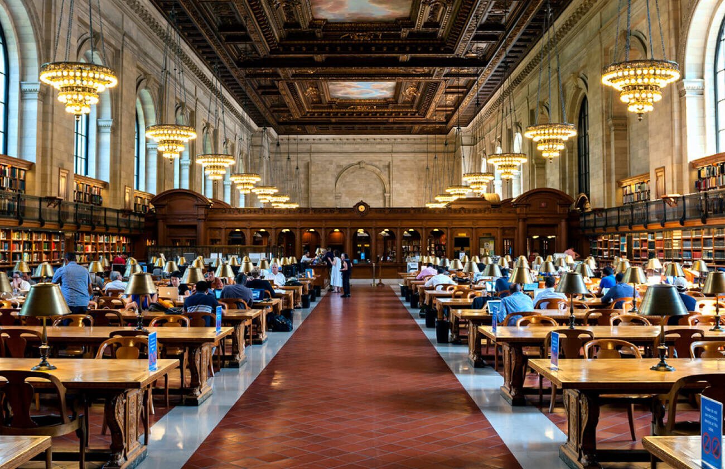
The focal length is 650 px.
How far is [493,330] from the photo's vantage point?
696 centimetres

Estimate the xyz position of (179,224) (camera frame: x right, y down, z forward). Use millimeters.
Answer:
(-7718, -412, 27453)

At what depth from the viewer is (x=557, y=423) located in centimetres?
583

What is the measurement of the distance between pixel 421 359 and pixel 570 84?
18649mm

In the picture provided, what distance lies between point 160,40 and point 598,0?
15816 millimetres

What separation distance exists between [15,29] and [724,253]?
17722 millimetres

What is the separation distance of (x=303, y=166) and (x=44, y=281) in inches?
1349

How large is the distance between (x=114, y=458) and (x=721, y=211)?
13947mm

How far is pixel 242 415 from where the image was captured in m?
6.16

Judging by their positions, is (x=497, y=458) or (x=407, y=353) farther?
(x=407, y=353)

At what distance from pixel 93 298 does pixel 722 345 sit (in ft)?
31.1

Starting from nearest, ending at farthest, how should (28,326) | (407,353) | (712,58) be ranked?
(28,326), (407,353), (712,58)

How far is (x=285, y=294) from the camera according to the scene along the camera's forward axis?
1398cm

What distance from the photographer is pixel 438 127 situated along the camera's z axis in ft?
140

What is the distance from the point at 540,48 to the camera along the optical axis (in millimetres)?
25953

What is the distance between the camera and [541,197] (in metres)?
27.2

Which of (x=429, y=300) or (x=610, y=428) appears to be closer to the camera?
(x=610, y=428)

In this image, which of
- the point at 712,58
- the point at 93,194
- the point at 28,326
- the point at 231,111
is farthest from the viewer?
the point at 231,111

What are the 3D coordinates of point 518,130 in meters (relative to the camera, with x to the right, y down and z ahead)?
(7.68, -5.12, 32.00)

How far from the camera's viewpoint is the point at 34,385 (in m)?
4.43

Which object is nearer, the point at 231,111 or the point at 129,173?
the point at 129,173

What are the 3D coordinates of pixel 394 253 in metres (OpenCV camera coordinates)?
(1.59, 0.95, 32.19)

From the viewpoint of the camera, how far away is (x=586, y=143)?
24750mm
